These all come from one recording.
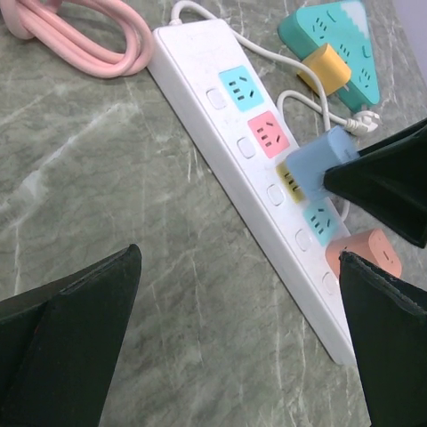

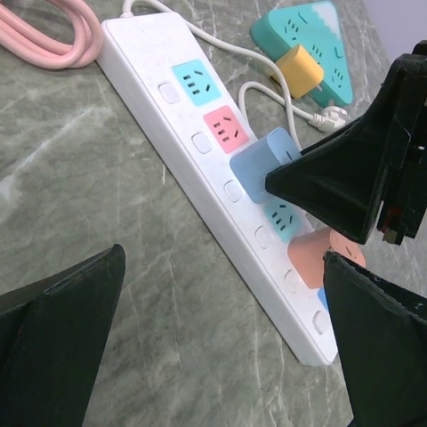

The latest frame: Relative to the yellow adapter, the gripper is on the left.
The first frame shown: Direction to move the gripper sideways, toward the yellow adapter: right.
